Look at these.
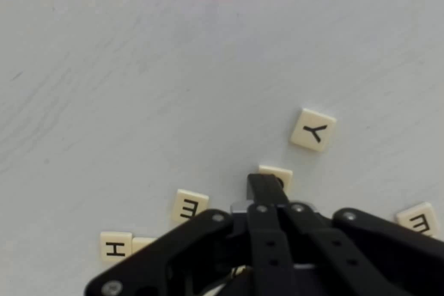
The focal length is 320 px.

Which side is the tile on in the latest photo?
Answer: right
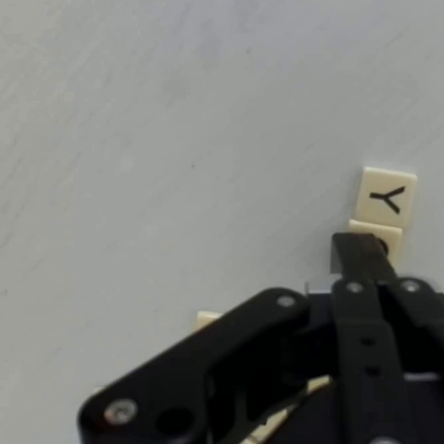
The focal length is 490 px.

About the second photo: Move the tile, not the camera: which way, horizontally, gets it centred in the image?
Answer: left
